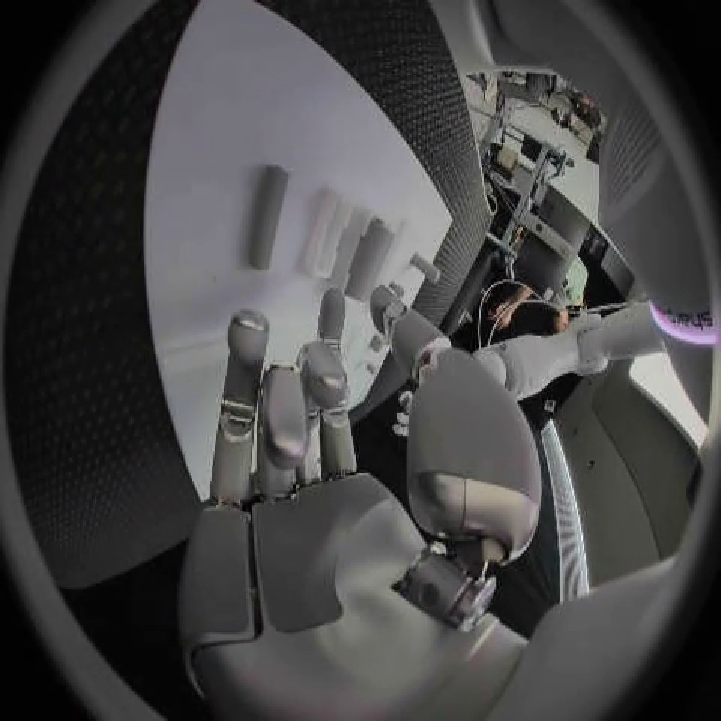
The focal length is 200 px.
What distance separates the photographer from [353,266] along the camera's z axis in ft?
0.577

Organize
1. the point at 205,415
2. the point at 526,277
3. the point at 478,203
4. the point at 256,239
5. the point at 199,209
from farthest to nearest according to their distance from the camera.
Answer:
1. the point at 526,277
2. the point at 478,203
3. the point at 205,415
4. the point at 256,239
5. the point at 199,209

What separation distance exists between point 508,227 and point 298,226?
1.345 m

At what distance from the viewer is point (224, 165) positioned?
7.3 centimetres

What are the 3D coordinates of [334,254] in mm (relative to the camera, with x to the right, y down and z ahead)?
(-18, -73, 166)

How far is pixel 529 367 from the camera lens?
0.338 meters

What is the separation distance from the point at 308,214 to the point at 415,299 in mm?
302

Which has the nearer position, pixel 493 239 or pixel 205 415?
pixel 205 415

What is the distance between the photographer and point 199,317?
108 mm

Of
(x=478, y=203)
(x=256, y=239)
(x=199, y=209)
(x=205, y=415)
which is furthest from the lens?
(x=478, y=203)

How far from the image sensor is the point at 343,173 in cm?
12.5

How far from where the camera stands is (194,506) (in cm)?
20.0

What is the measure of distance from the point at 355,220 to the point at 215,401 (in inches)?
6.98

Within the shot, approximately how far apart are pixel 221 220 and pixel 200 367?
0.088 metres

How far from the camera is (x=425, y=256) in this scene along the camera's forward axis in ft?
0.978

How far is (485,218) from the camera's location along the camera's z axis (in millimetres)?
451

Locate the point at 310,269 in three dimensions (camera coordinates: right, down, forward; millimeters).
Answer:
(-37, -59, 158)

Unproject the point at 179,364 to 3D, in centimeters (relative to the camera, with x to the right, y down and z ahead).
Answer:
(-12.5, 0.3, 11.1)

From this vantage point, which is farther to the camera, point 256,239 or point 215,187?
point 256,239

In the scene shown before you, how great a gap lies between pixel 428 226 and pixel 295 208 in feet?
0.689

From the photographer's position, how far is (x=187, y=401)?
128 mm

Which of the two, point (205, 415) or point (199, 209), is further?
point (205, 415)

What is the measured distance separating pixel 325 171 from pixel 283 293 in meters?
0.081
